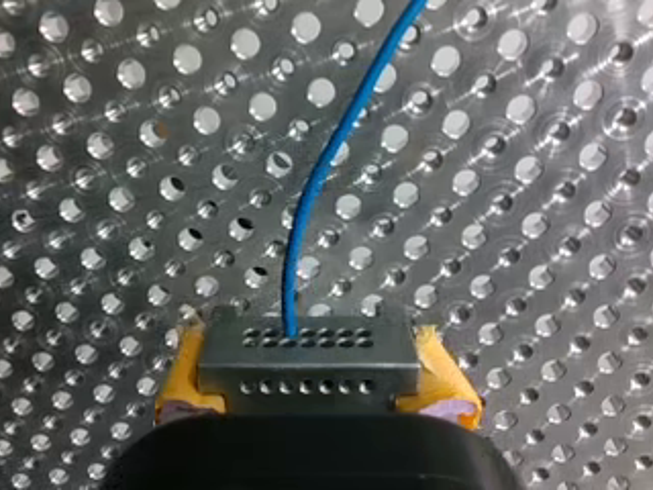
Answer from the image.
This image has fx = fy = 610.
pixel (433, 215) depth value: 21.7 cm.
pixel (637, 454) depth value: 24.8 cm.
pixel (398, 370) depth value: 12.1 cm.
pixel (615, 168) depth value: 20.6 cm.
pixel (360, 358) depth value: 12.2 cm.
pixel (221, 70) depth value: 20.1 cm.
